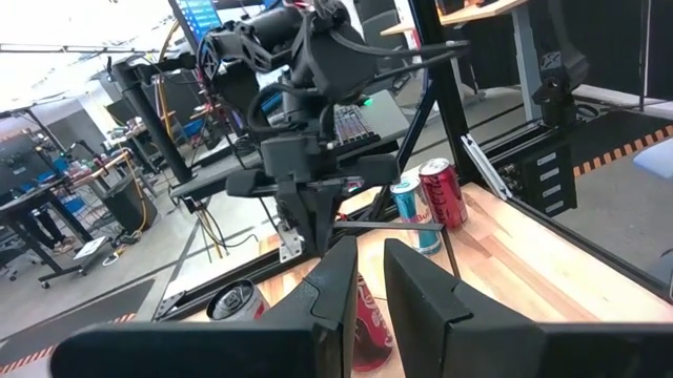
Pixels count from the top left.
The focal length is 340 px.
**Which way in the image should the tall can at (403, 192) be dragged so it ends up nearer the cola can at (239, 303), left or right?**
left

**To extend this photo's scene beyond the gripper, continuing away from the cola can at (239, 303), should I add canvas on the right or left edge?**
right

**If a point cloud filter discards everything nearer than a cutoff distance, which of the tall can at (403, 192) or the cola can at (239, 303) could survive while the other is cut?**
the tall can

